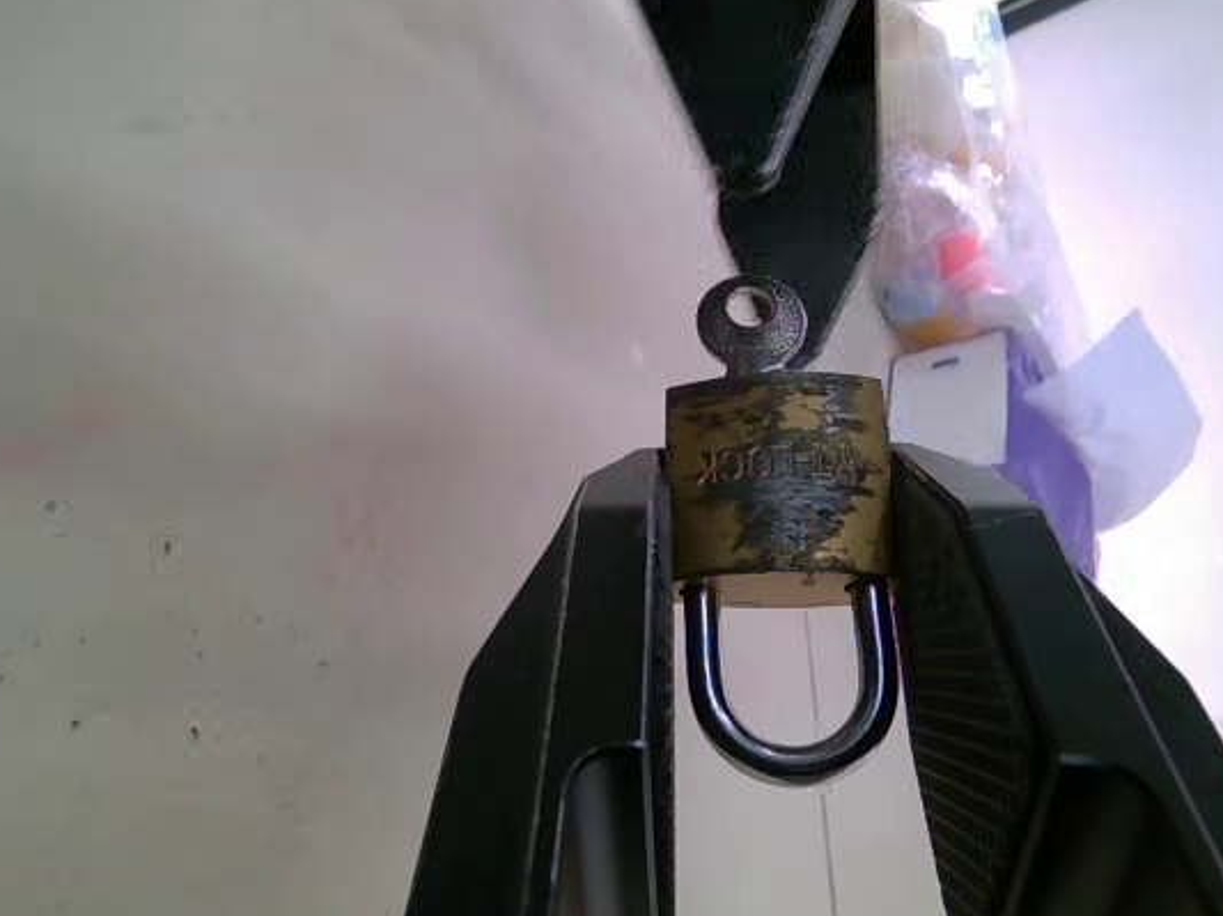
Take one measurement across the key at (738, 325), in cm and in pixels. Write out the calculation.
Physical size ≈ 1.3 cm
Opposite edges: (698, 325), (806, 325)
Apparent size = 806 − 698 = 108 px
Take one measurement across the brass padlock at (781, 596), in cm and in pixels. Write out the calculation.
Physical size ≈ 5.7 cm
Opposite edges: (771, 280), (788, 782)
Apparent size = √((788 − 771)² + (782 − 280)²) = 502 px
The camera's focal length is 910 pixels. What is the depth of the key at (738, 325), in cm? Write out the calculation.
Depth = focal length × physical size / apparent size = 910 × 1.3 / 108 = 11.0 cm
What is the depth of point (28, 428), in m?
0.13
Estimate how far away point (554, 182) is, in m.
0.26
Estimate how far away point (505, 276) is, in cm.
22.8
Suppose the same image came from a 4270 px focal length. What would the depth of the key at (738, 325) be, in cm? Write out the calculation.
Depth = focal length × physical size / apparent size = 4270 × 1.3 / 108 = 51.4 cm
